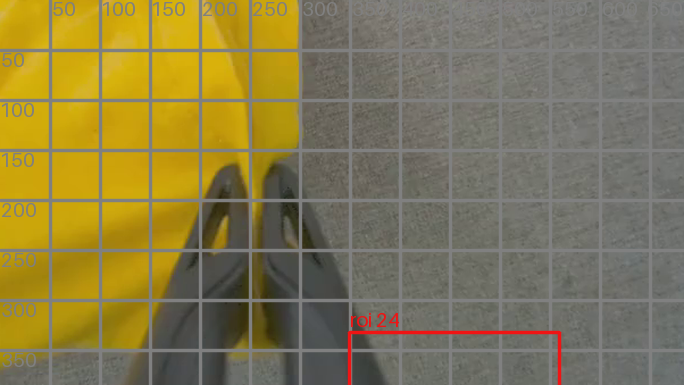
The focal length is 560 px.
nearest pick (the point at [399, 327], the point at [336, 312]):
point at [336, 312]
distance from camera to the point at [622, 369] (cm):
18.2
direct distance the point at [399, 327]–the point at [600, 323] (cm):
5.8
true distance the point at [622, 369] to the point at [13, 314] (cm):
17.0
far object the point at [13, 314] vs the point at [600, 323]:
point at [600, 323]
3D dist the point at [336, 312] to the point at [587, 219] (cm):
13.1
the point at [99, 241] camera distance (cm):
13.7
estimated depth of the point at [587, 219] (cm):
18.0
